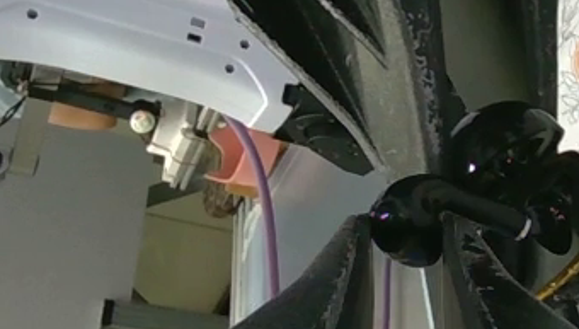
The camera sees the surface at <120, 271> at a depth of 2466mm.
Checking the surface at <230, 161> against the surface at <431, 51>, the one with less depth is the surface at <431, 51>.
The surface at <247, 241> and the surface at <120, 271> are 1528mm apart.
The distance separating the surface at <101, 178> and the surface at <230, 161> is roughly 1707mm.
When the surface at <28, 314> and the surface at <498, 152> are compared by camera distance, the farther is the surface at <28, 314>.
